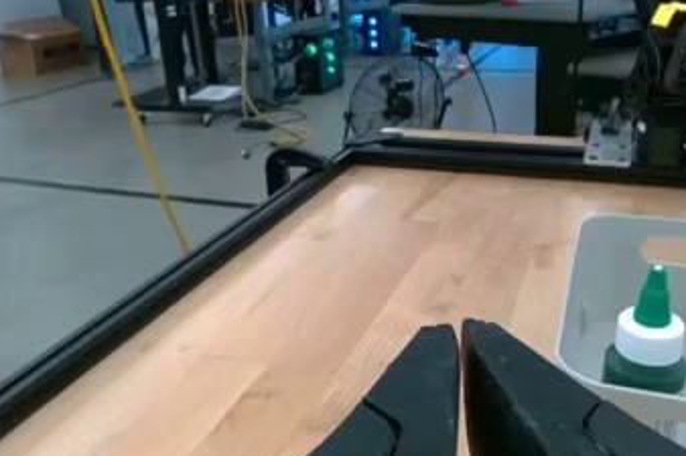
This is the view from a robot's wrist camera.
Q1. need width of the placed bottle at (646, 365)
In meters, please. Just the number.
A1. 0.028

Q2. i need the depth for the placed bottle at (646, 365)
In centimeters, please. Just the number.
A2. 27.9

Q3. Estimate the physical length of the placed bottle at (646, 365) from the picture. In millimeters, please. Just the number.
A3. 53

